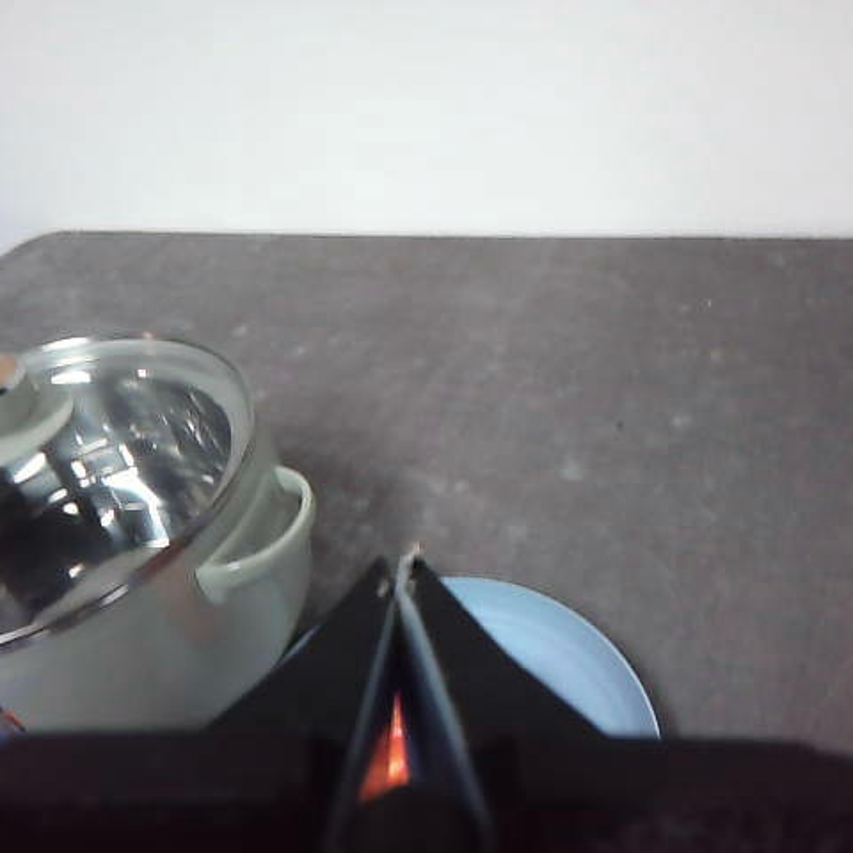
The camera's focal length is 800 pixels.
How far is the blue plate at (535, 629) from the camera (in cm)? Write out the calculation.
Real size ≈ 12.1 cm
Opposite edges: (472, 578), (658, 727)
Apparent size = sqrt((658 - 472)^2 + (727 - 578)^2) = 238 px
Distance = focal length * real size / apparent size = 800 * 12.1 / 238 = 40.7 cm
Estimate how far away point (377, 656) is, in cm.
9.9
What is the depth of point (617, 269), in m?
0.727
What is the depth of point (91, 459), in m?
0.498
